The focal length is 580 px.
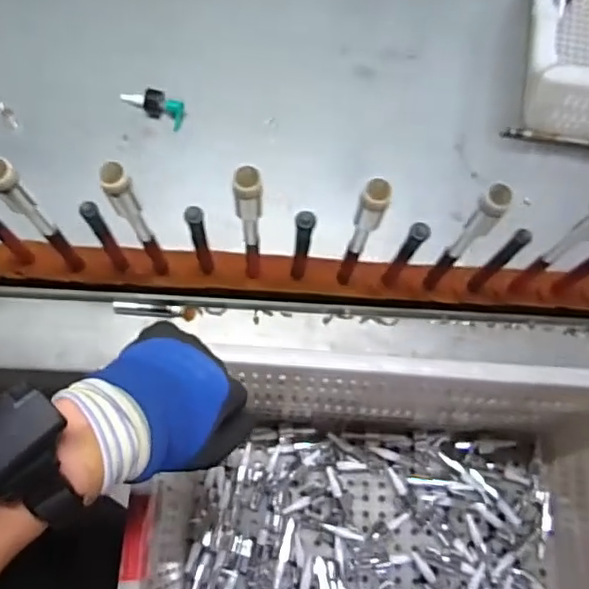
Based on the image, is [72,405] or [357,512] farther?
[357,512]

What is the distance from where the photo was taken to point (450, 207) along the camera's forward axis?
0.75m

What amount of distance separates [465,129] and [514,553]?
56.3 centimetres

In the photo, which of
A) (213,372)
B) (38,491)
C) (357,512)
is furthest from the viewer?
(357,512)

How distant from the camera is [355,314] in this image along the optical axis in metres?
0.70

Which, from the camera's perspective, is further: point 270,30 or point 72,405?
point 270,30

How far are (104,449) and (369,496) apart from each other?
0.53 m

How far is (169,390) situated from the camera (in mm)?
377

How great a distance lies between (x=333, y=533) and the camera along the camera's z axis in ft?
2.44

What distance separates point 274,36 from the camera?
2.718 feet

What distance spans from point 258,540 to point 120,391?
0.47 metres

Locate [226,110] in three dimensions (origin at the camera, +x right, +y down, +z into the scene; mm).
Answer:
(-92, -243, 791)

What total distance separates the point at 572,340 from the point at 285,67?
1.694 feet

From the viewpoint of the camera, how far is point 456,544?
29.46 inches

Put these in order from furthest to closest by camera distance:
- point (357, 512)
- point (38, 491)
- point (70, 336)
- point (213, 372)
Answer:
point (357, 512), point (70, 336), point (213, 372), point (38, 491)

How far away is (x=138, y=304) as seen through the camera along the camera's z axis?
692 millimetres

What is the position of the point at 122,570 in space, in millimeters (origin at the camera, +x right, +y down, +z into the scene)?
(-148, 237, 475)

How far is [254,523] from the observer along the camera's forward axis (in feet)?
2.47

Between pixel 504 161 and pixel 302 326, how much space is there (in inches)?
13.88

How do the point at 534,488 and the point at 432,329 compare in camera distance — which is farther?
the point at 534,488

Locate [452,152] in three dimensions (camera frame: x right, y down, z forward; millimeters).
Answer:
(205, -182, 775)

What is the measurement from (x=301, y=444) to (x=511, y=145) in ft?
1.62

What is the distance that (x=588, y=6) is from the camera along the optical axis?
0.88m
